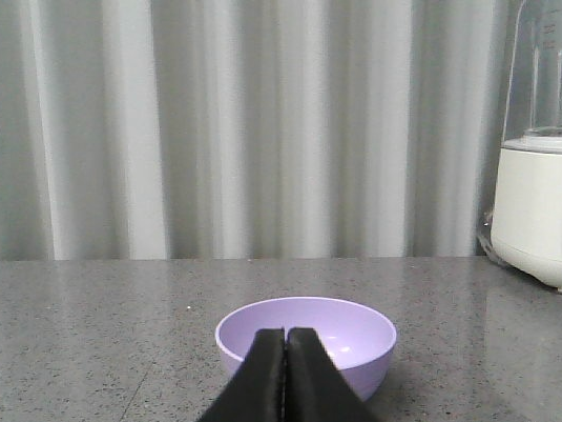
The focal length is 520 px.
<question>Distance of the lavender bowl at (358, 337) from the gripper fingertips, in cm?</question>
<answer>31.3 cm</answer>
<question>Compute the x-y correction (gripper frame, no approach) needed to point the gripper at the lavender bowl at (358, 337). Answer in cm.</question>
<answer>right 6.0 cm, down 15.8 cm</answer>
